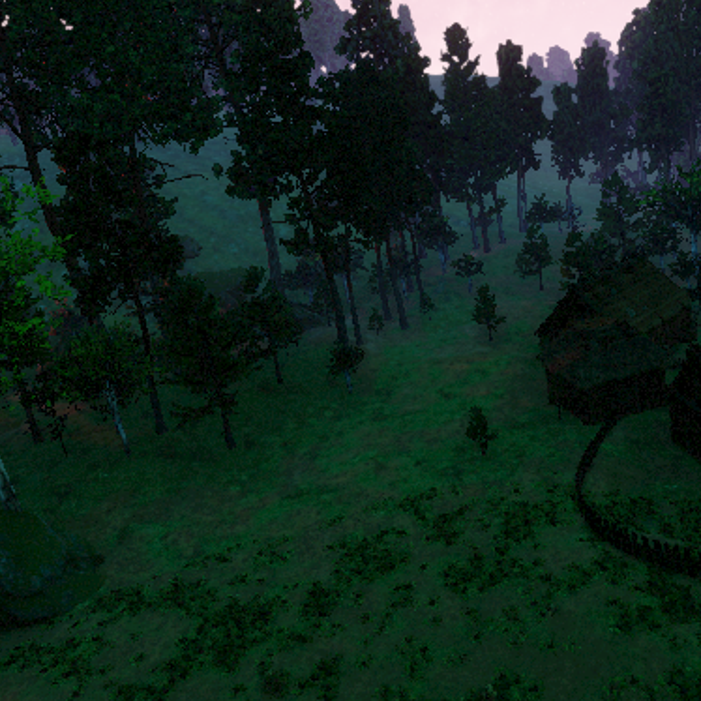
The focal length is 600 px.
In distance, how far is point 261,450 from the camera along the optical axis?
4828 cm

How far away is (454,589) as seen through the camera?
2915 cm

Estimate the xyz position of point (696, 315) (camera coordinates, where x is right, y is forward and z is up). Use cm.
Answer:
(3516, 5878, 362)

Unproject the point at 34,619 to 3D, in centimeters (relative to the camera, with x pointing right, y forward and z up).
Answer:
(-1664, 3399, -1412)

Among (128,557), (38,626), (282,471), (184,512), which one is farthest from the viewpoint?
(282,471)

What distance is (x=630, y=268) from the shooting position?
5448 centimetres

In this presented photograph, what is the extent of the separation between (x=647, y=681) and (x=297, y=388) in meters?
40.4

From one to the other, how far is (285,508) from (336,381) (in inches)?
790

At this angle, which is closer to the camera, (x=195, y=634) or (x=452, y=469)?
(x=195, y=634)

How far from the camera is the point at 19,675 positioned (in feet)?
97.3

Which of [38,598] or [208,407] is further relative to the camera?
[208,407]

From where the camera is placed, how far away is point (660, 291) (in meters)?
53.4

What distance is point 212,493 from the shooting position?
144 ft

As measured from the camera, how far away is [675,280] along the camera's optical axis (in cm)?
7368

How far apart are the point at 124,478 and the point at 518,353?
36.4 m

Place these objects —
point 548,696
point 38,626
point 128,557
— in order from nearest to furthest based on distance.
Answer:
point 548,696, point 38,626, point 128,557

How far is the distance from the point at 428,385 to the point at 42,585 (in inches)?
1297

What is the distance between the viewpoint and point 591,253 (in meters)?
71.4

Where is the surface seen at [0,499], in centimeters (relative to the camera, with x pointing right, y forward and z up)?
(-2182, 3979, -918)

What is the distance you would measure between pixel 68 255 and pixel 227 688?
31.4 m

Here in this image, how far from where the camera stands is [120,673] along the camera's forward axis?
2833 cm

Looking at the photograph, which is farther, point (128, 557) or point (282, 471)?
point (282, 471)

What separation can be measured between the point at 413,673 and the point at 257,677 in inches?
260
